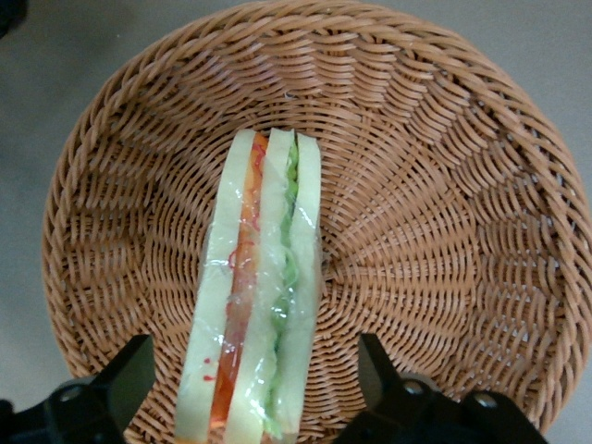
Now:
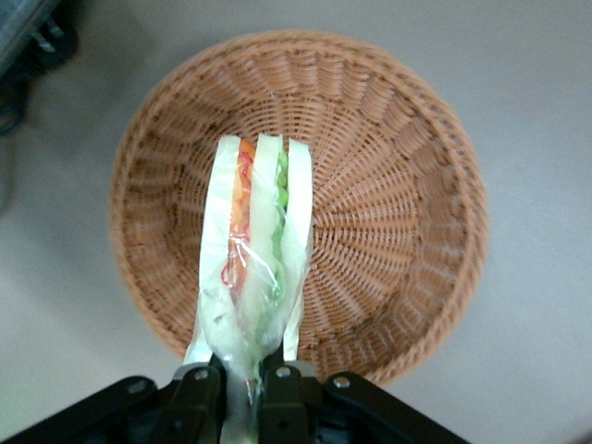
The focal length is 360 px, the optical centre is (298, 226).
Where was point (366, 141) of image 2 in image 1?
[413, 170]
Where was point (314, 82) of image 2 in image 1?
[347, 82]
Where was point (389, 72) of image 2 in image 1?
[466, 72]
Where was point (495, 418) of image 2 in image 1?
out of view
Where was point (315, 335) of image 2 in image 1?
[320, 423]
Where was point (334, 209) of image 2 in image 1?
[361, 260]
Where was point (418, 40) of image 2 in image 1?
[493, 36]
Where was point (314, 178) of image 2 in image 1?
[336, 215]
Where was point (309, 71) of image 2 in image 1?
[342, 65]
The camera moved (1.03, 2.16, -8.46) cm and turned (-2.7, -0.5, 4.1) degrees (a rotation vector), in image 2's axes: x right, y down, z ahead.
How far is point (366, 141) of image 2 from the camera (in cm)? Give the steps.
Match in image 1: (413, 170)
Lens distortion: small
With the camera's turn undone = (413, 170) rotated by (2.7, 0.5, -4.1) degrees = (413, 144)
Parallax in x = 413 - 366 = 47 px
Pixels from centre = 413 - 298 = 115 px
Depth = (focal length × move right - pixels from centre × move ahead) / parallax = (360 × 1.03 - 115 × (-8.46)) / 47 = (370.8 - (-972.9)) / 47 = 1343.7 / 47 = 28.6 cm
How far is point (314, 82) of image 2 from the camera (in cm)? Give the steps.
Match in image 1: (347, 82)
Lens distortion: small
With the camera's turn undone = (347, 82) rotated by (2.7, 0.5, -4.1) degrees = (340, 58)
Parallax in x = 340 - 314 = 26 px
Pixels from centre = 340 - 298 = 42 px
Depth = (focal length × move right - pixels from centre × move ahead) / parallax = (360 × 1.03 - 42 × (-8.46)) / 26 = (370.8 - (-355.32)) / 26 = 726.12 / 26 = 27.9 cm
